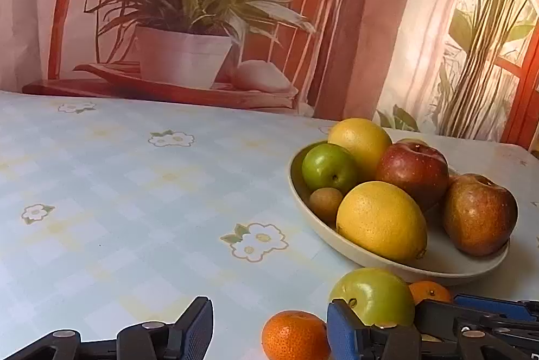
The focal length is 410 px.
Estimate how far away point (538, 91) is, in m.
0.655
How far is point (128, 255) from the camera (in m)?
0.249
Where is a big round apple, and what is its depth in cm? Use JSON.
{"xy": [479, 212], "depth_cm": 27.5}
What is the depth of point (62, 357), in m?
0.078
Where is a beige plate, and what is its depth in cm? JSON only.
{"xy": [439, 261], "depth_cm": 29.0}
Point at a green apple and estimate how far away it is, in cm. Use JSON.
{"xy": [379, 298], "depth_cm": 19.8}
